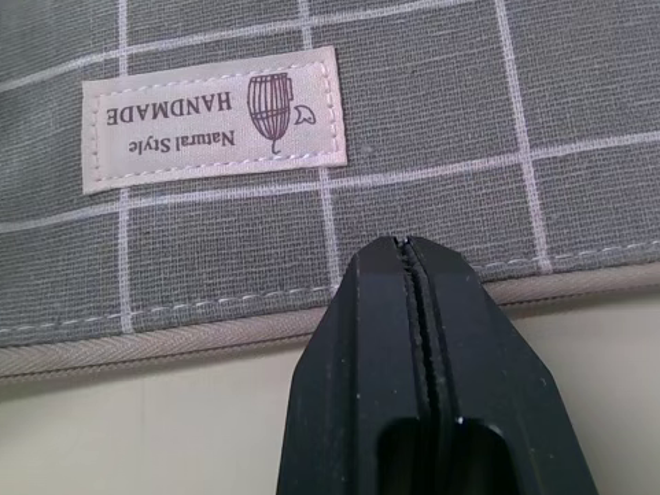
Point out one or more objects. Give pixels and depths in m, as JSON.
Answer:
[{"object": "white label", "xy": [213, 119], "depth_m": 0.110}]

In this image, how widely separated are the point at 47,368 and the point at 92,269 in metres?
0.022

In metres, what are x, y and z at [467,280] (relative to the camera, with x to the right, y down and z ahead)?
(0.020, 0.005, 0.077)

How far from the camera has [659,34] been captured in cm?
9.8

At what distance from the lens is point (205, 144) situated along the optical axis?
0.109 m

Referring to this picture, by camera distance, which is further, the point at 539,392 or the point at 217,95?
the point at 217,95

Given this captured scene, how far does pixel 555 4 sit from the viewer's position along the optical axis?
0.103 metres

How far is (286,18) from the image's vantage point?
0.366 ft

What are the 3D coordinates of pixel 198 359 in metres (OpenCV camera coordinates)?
(-0.027, 0.023, 0.113)

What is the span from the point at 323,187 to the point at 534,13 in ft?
0.177

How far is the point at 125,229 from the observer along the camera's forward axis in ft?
0.353

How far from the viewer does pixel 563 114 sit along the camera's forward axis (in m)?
0.098

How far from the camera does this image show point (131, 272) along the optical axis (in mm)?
105

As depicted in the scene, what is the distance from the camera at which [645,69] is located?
0.318 ft

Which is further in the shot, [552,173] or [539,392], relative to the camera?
[552,173]

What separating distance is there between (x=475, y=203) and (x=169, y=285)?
0.195 feet

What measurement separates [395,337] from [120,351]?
0.062 metres
